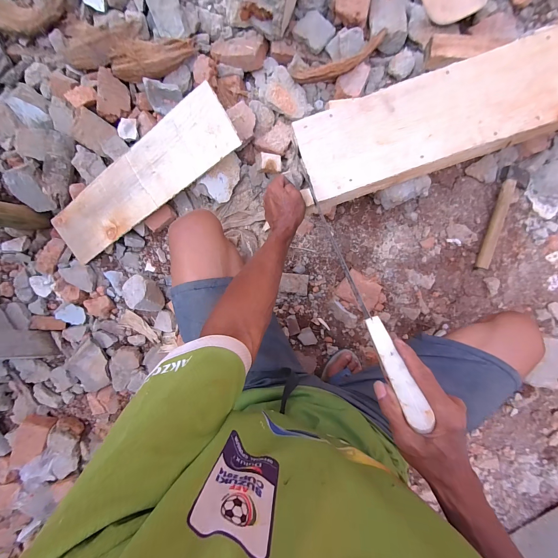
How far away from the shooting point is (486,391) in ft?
1.507

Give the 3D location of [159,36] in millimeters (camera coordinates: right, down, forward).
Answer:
(-305, -618, 686)

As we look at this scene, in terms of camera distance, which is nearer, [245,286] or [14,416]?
[245,286]

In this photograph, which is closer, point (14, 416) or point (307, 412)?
point (307, 412)

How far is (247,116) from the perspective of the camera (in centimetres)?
66.9

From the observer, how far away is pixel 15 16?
0.669 metres

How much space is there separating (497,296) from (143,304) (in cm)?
92.4

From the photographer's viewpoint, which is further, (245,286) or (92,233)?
(92,233)

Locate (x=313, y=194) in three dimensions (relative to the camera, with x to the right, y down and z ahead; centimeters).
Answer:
(6.4, -15.6, 49.5)

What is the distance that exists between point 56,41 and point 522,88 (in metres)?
1.062

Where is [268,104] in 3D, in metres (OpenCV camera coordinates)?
(-0.026, -0.446, 0.689)

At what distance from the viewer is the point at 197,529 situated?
0.154 meters

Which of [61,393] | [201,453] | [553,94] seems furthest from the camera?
[61,393]

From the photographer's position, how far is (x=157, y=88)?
2.205ft

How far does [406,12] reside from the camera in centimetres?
63.8

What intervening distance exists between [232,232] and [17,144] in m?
0.628

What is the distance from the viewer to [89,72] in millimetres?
716

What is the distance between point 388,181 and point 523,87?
26.9 cm

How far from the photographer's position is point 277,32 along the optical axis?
641mm

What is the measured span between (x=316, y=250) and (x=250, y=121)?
365 mm

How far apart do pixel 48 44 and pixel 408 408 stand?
1127 millimetres

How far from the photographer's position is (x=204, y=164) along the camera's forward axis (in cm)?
63.2

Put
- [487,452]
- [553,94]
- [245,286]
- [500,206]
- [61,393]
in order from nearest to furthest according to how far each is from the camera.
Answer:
[245,286] → [553,94] → [500,206] → [487,452] → [61,393]
